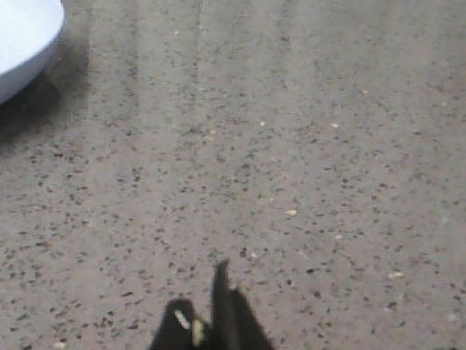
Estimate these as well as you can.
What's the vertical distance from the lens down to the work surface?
0.144 m

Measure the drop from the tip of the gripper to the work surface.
0.055 m

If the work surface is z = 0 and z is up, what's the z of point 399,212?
0.000 m

